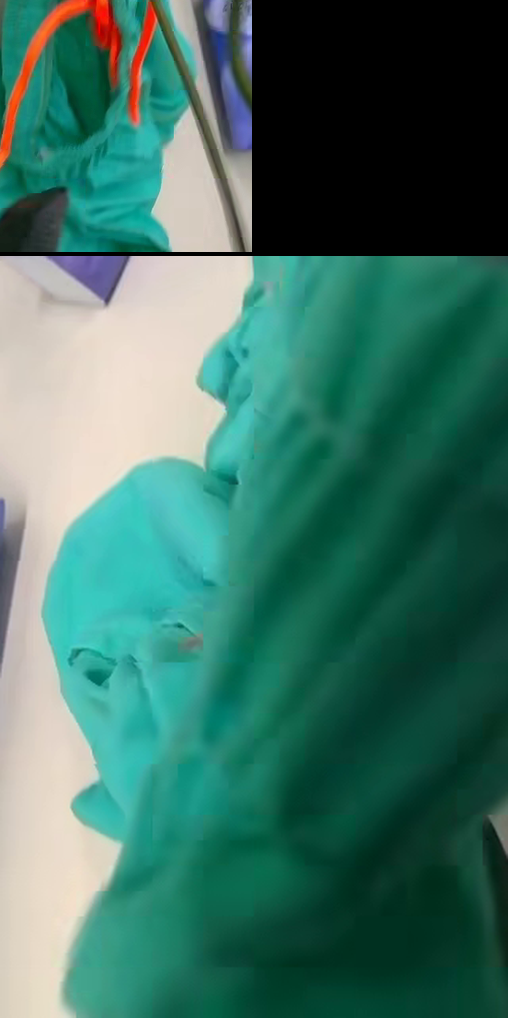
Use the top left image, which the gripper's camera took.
Of the surface at (123,67) and the surface at (28,245), the shallower in depth is the surface at (28,245).
Comparing how far the surface at (46,212) and the surface at (193,1) are from the camera, the nearer is the surface at (46,212).
From where the picture was taken, the surface at (155,237) is about 24.1 centimetres away.
The surface at (232,141) sits 49.7 centimetres from the camera.
In camera coordinates, the surface at (30,240) has a depth of 7.2 centimetres.
A string stretched from the surface at (123,67) to the surface at (232,141) would measure 36.4 centimetres.
